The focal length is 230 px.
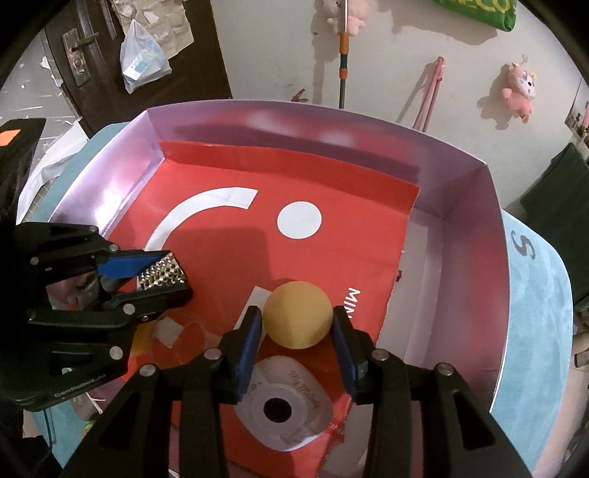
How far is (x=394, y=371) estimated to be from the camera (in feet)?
0.216

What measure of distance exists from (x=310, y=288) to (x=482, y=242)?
0.333ft

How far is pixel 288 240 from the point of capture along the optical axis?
0.156 metres

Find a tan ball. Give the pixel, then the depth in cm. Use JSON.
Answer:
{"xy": [297, 314], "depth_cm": 11.3}

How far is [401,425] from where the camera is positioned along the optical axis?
43 mm

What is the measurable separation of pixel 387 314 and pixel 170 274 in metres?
0.141

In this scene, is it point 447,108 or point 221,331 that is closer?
point 221,331

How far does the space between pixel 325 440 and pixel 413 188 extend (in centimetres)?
16.8

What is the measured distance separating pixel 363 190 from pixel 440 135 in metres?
1.035

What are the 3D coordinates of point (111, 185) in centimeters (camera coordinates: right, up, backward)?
(-18.9, 7.1, -16.7)

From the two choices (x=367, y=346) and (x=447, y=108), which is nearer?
(x=367, y=346)

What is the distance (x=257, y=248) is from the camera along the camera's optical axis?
15.6 cm

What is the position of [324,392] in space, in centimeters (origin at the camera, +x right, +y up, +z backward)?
(1.4, -6.7, -9.4)

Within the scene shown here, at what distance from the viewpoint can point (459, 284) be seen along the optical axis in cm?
10.7

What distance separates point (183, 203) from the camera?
18.0 cm

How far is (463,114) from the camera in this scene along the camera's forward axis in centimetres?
63.4

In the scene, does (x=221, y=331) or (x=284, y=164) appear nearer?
(x=221, y=331)

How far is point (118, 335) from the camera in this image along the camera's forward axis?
0.082 metres
